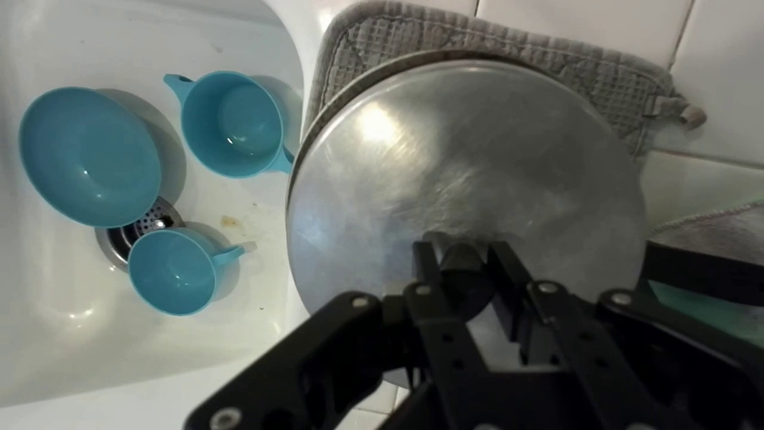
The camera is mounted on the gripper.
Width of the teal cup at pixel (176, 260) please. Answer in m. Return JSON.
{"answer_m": 0.102}
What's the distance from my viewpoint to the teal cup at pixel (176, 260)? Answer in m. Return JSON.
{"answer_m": 0.517}
